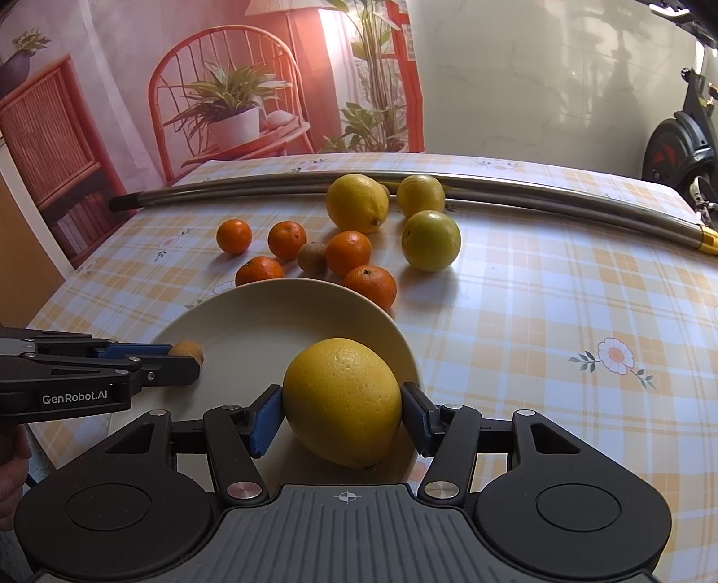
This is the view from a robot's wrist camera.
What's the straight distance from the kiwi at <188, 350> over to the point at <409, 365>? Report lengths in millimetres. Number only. 143
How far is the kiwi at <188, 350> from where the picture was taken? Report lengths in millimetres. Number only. 208
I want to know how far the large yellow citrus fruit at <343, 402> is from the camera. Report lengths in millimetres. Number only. 117
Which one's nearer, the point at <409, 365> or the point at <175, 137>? point at <409, 365>
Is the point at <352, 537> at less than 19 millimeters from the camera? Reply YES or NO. NO.
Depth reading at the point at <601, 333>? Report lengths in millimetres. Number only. 183
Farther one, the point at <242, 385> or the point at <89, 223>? point at <89, 223>
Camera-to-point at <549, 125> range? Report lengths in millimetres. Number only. 992
